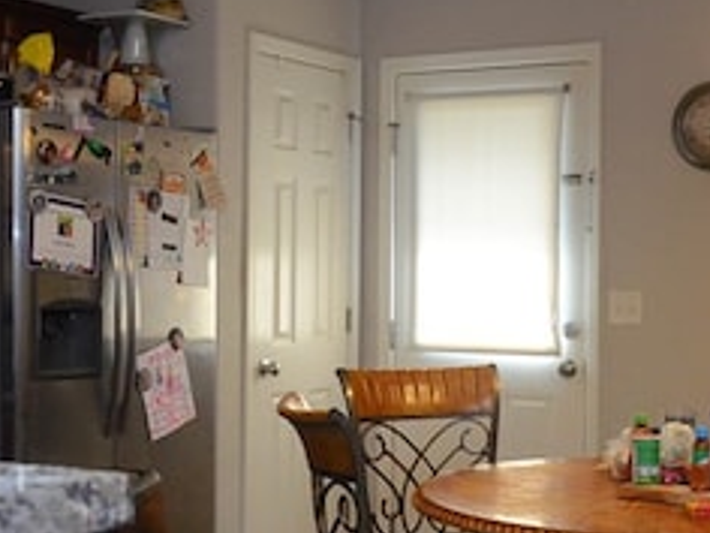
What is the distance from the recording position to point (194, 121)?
4.82 m

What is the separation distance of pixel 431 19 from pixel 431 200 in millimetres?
698

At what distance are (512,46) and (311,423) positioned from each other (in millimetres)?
2504

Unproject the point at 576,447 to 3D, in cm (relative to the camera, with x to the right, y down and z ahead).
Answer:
(81, 66, 507)

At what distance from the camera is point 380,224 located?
216 inches

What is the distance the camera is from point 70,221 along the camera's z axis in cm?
412

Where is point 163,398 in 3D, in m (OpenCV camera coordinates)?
(-0.60, 0.42, 4.50)

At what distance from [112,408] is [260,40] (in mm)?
1477

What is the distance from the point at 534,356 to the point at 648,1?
137 cm

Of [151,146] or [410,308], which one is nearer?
[151,146]

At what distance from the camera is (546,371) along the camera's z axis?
5149mm

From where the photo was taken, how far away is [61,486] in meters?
0.83

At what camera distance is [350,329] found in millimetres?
5499

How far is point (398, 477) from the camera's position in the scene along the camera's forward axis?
211 inches

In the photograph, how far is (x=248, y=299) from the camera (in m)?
4.90

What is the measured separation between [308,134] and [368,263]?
60cm

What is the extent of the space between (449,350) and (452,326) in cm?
9

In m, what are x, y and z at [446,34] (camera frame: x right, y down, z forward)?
(0.36, -0.89, 5.37)

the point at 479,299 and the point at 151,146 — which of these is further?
the point at 479,299

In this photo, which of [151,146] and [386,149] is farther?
[386,149]

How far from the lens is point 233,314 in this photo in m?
4.85
